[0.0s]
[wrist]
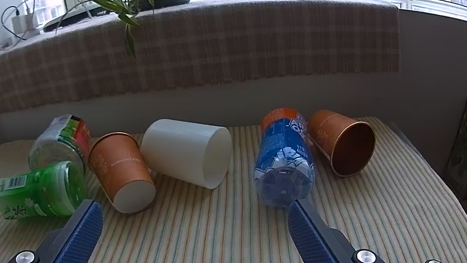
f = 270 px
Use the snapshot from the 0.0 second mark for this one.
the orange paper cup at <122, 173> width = 55 mm
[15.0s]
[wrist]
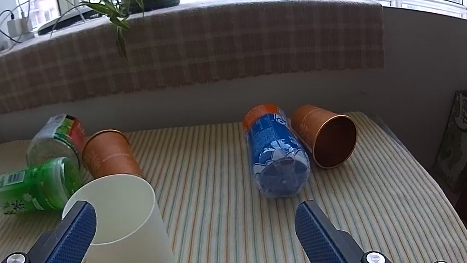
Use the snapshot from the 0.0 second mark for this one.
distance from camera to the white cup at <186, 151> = 295 mm
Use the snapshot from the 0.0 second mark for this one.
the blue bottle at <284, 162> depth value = 248 mm
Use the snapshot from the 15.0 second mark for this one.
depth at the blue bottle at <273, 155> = 267 mm
